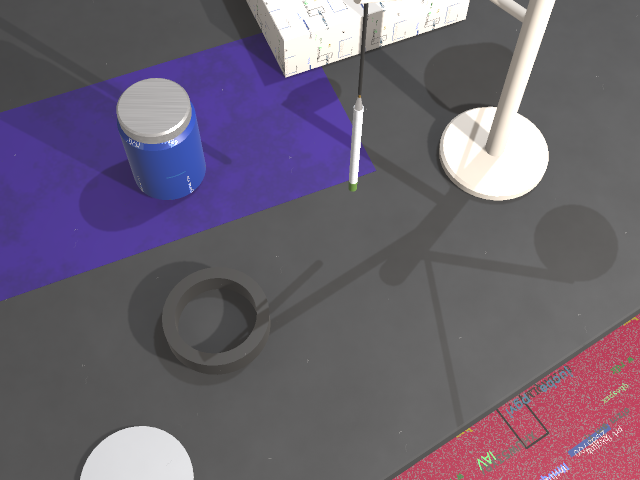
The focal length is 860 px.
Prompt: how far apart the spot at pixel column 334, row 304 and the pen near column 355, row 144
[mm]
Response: 180

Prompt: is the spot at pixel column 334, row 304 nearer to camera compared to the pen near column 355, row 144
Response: No

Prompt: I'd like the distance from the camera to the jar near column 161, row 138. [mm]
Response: 793

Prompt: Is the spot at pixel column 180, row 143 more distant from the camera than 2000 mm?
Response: No

